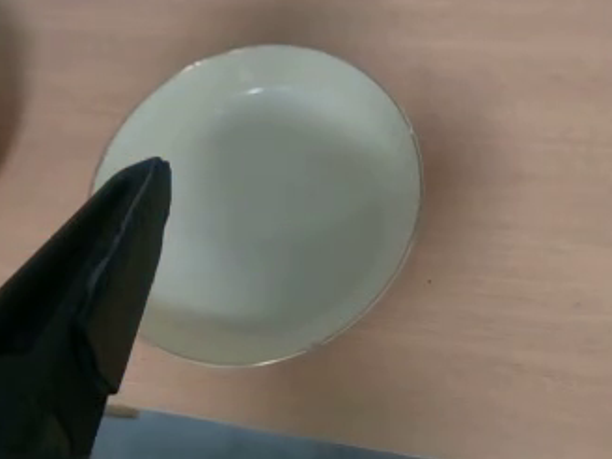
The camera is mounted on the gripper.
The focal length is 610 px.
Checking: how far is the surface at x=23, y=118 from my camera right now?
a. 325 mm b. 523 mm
a
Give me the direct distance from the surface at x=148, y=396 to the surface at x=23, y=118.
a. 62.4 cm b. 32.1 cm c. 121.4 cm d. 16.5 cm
d
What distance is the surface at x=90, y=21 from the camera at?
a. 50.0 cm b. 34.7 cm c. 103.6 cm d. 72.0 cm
b
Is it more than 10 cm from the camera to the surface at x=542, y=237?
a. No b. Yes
b
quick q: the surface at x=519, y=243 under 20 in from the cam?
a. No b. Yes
b
